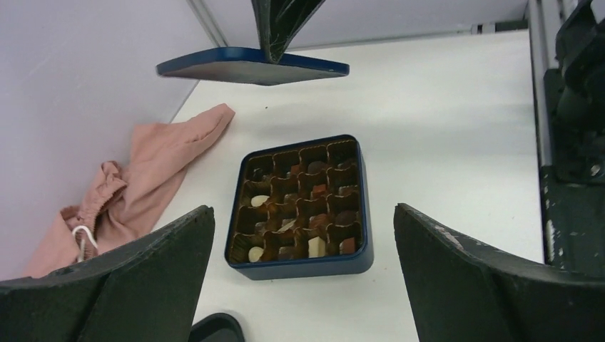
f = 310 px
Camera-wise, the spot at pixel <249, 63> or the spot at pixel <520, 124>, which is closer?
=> the spot at pixel <249, 63>
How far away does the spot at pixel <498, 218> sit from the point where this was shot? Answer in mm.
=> roughly 367 mm
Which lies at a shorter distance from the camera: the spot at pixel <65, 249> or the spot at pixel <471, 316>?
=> the spot at pixel <471, 316>
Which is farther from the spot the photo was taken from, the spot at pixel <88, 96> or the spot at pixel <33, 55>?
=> the spot at pixel <88, 96>
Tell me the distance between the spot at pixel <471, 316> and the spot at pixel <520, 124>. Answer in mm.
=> roughly 445 mm
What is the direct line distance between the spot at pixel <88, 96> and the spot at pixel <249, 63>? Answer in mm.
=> roughly 467 mm
